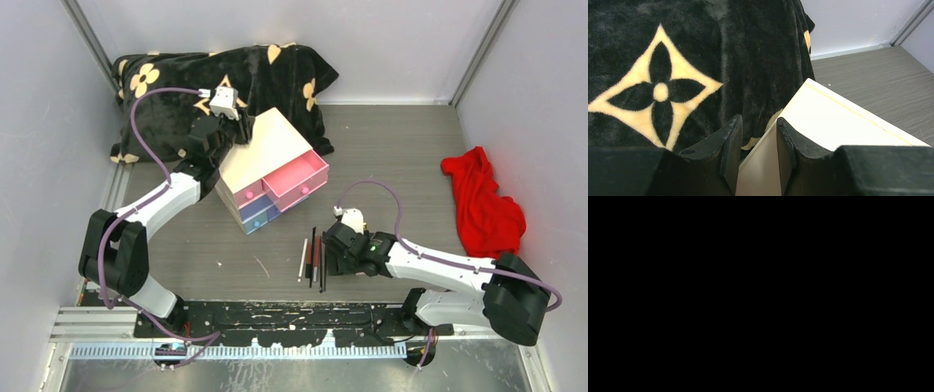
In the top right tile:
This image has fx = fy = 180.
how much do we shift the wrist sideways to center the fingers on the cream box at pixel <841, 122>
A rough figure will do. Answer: 68 millimetres to the right or so.
